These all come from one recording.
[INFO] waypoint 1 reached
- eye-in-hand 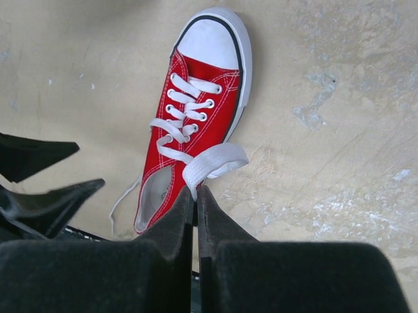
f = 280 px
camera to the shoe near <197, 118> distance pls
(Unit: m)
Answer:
0.295 m.
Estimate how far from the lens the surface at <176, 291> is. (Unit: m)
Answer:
0.056 m.
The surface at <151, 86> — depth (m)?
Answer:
0.346 m.
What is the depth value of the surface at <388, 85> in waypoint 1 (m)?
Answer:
0.278 m.
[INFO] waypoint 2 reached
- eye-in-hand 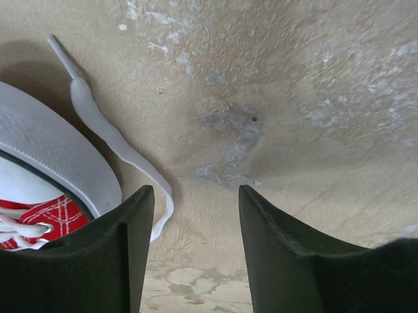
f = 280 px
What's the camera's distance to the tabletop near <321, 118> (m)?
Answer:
0.126 m.
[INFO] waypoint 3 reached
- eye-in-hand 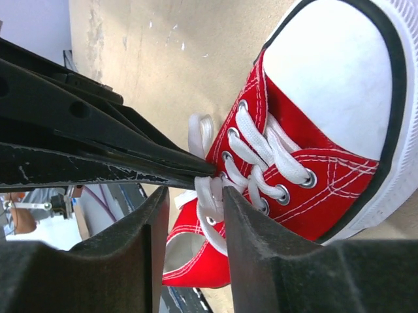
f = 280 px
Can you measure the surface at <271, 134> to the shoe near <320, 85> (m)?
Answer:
0.034 m.
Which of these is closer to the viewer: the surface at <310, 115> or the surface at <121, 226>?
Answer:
The surface at <121, 226>.
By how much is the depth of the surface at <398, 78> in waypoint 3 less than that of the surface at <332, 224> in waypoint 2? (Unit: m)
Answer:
0.090 m.
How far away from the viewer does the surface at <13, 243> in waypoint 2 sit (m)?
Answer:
0.159 m.
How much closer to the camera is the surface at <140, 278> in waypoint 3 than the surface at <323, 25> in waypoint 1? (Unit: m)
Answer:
0.214 m.
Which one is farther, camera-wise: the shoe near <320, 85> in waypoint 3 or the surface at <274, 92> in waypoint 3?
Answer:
The surface at <274, 92> in waypoint 3.
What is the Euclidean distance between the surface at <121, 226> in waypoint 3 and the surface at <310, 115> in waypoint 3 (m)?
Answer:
0.080 m.
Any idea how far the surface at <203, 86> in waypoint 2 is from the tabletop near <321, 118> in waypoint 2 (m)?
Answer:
0.053 m.
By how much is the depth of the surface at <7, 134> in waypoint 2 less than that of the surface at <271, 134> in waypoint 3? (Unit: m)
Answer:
0.027 m.
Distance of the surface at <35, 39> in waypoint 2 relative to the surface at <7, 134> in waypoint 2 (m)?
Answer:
0.044 m.
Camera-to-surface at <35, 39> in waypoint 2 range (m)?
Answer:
0.117 m.
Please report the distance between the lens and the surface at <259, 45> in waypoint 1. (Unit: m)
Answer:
0.300 m.
